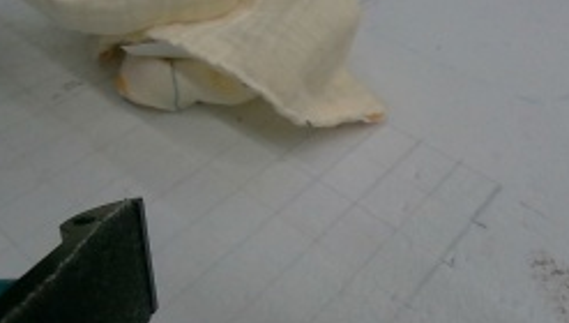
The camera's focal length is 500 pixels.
How far back from the lens is pixel 107,317? (Unit: cm) No need to be exact. Return JSON.
Answer:
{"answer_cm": 8}
Kindly provide the distance between pixel 125,137 and pixel 58,35. (Unit: cm) No need to be exact. Return JSON.
Answer:
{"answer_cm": 9}
depth of pixel 319,183
(Unit: cm) No need to be exact. Return JSON.
Answer:
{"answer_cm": 20}
Work out whether pixel 125,137 or pixel 58,35 is the more distant one. Return JSON.
Answer:
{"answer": "pixel 58,35"}
What's the z-distance of pixel 192,208 from the camera? (Unit: cm) No need to be exact. Return JSON.
Answer:
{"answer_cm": 19}
At what distance from the camera does pixel 401,79 appear? (Unit: cm) No need to be exact. Return JSON.
Answer:
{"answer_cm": 25}
